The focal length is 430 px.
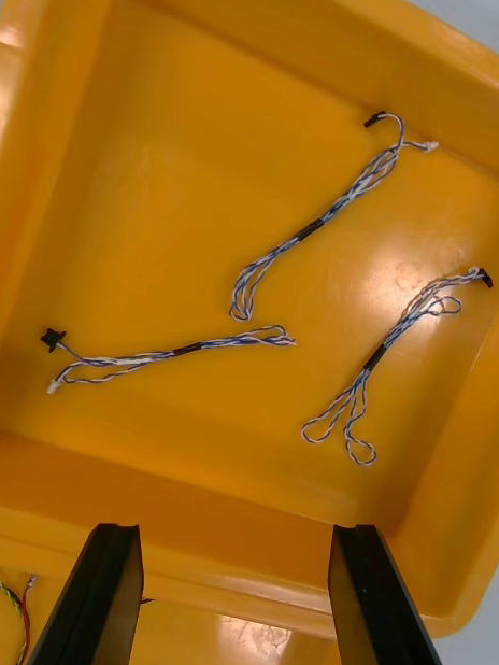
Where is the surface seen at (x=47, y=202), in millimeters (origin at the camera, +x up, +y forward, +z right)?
(75, 242, -117)

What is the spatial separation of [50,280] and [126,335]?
2.17 inches

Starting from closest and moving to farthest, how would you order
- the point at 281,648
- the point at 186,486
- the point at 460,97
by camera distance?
the point at 460,97 < the point at 186,486 < the point at 281,648

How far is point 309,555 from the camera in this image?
0.871ft

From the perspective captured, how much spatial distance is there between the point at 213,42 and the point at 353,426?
0.842 ft

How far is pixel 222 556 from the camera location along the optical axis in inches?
9.17

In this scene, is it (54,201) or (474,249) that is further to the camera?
(474,249)

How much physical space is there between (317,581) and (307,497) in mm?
63

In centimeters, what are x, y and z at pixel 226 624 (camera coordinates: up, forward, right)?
(-21.4, 30.7, -1.7)

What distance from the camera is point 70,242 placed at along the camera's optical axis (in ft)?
0.810

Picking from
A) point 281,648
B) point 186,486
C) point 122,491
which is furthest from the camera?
point 281,648

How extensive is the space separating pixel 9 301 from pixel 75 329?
0.041m

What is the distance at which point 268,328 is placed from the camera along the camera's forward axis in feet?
0.896

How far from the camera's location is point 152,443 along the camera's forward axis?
0.275 meters

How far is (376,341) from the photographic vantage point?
0.948 feet

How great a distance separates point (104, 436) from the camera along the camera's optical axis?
0.269 metres

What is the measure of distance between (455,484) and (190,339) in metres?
0.203

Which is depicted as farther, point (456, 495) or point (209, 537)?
point (456, 495)

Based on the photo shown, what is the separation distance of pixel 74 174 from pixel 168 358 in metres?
0.122

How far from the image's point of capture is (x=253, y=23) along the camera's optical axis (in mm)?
223

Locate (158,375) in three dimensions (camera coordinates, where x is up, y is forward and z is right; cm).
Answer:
(-2.7, 26.8, -5.8)

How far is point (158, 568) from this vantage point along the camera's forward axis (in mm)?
222

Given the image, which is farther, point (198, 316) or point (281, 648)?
point (281, 648)
